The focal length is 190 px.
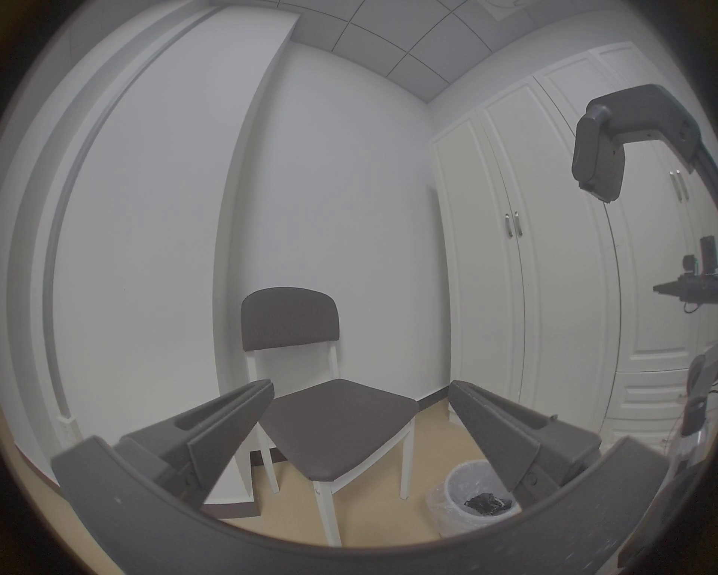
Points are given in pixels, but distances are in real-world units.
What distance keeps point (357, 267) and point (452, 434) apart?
104.6 cm

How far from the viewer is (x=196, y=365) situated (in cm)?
38.2

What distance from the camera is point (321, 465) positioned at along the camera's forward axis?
27.7 cm

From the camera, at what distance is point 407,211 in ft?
3.893

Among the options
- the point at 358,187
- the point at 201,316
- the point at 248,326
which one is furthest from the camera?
the point at 358,187

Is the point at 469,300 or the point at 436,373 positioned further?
the point at 436,373

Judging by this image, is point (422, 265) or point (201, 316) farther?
point (422, 265)

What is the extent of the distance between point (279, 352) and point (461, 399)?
802 millimetres

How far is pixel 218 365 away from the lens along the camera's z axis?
435 millimetres

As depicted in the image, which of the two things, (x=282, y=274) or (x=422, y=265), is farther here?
(x=422, y=265)

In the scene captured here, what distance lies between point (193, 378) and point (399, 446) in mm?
947

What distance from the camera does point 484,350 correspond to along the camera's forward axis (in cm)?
81.1

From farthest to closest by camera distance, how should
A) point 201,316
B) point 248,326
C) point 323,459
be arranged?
1. point 248,326
2. point 201,316
3. point 323,459

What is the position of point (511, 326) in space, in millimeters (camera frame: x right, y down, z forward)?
(668, 166, 705)

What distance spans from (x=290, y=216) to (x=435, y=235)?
3.295ft

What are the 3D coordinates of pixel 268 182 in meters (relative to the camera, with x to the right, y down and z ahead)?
(-0.415, -0.486, 0.768)

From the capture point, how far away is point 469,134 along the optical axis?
0.797 meters

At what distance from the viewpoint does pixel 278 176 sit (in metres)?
0.791

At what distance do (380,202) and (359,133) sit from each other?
0.518 meters

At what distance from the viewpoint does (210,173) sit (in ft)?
1.391

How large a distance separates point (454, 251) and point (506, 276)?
0.314 m

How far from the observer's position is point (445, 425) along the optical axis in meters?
0.927

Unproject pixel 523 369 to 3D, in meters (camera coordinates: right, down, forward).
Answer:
(0.708, 0.347, 0.636)
